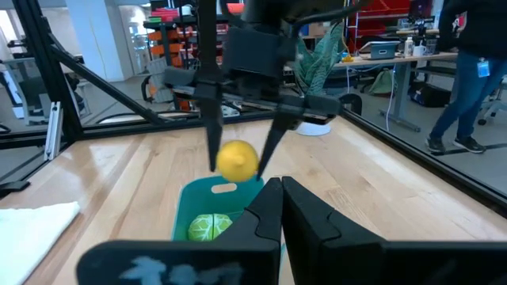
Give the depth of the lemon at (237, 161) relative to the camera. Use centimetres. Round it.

25

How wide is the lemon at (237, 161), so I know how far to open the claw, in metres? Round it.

0.04

